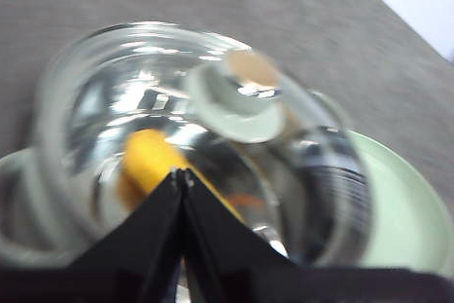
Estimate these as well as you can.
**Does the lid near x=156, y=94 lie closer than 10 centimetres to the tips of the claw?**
Nope.

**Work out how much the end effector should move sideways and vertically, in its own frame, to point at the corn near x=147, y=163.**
Left 2.2 centimetres; down 7.2 centimetres.

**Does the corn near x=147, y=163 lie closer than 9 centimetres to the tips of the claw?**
Nope.

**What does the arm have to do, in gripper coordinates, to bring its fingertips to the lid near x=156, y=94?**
Left 2.2 centimetres; down 6.5 centimetres; forward 24.8 centimetres.

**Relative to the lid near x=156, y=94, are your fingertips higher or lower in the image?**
Lower.

